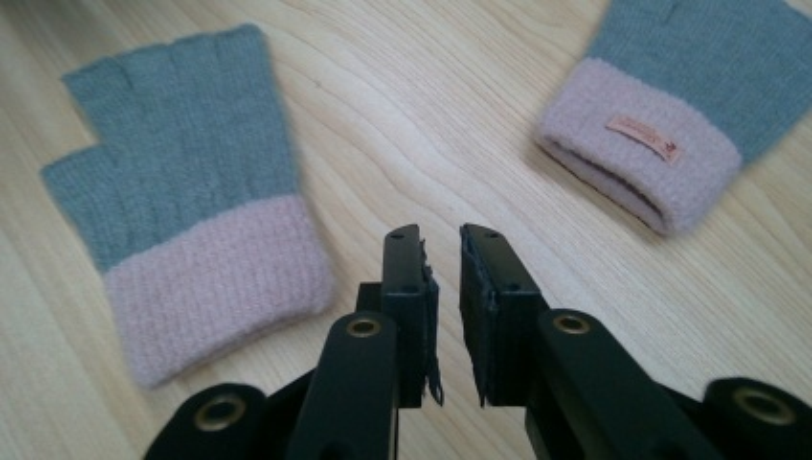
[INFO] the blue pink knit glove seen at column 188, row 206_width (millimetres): 96
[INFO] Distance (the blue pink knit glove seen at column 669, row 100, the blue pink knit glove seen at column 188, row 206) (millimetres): 225
